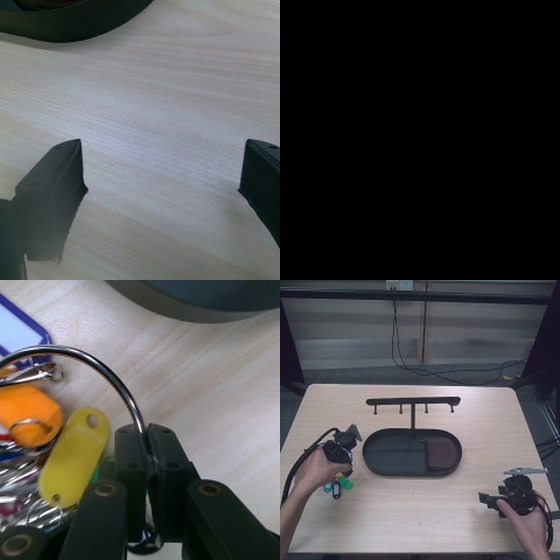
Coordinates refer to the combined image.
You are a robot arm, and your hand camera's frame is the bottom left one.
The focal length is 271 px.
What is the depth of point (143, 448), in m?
0.09
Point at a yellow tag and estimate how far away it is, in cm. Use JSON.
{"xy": [77, 453], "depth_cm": 11.9}
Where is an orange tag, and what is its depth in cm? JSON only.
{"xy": [17, 407], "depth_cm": 11.1}
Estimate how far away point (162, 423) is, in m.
0.14
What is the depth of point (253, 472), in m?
0.15
